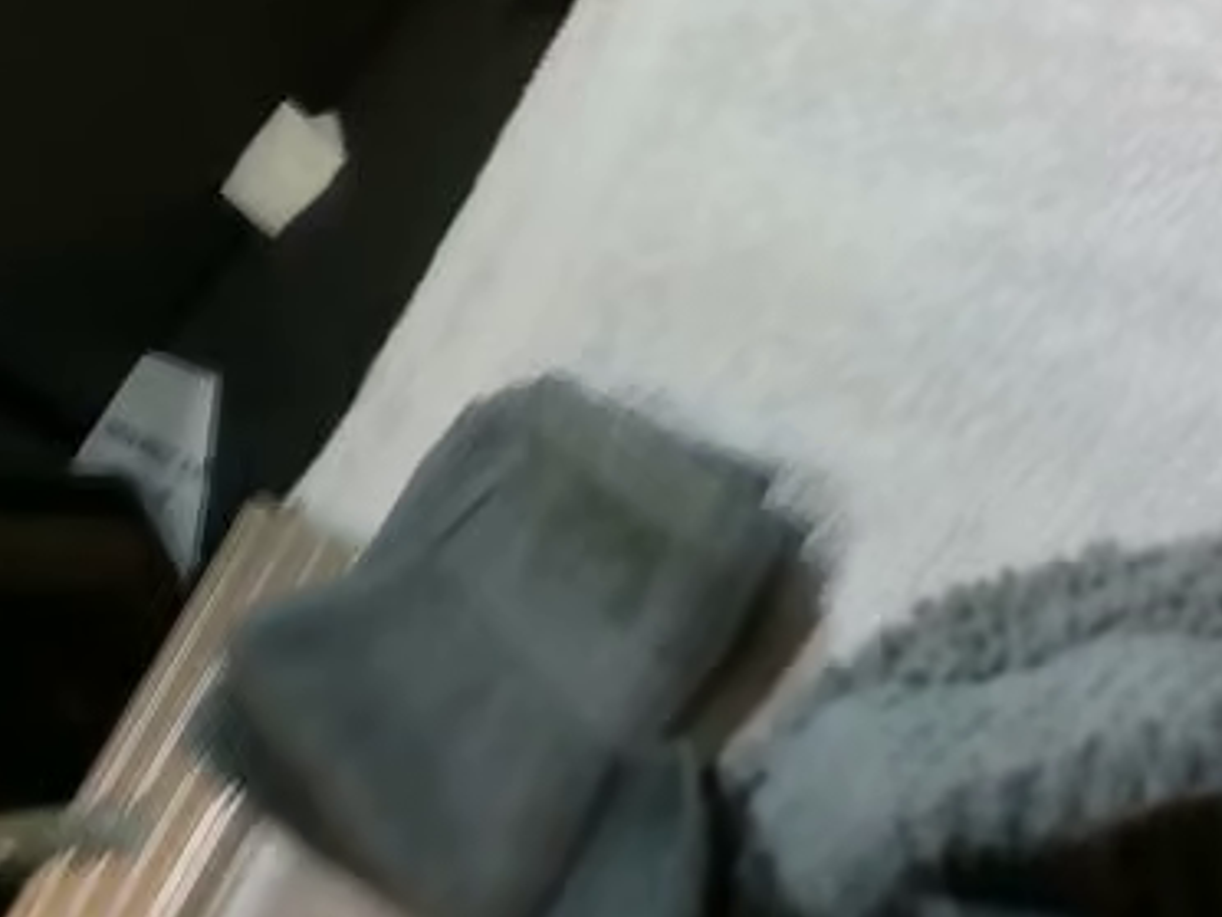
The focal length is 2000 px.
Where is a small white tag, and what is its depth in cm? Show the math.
Position in the image: (294, 156)
Edges: (247, 215), (329, 112)
Size in pixels = √((329 − 247)² + (215 − 112)²) = 132 px
Actual size ≈ 8.1 cm
Depth = focal length × actual size ÷ size in pixels = 2000 × 8.1 ÷ 132 = 122.7 cm
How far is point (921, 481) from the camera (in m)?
0.528
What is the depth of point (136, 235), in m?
1.209
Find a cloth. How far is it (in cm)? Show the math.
Position in the image: (431, 714)
Edges: (325, 851), (665, 433)
Size in pixels = √((665 − 325)² + (851 − 433)²) = 539 px
Actual size ≈ 14.0 cm
Depth = focal length × actual size ÷ size in pixels = 2000 × 14.0 ÷ 539 = 51.9 cm
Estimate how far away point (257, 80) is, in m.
1.204
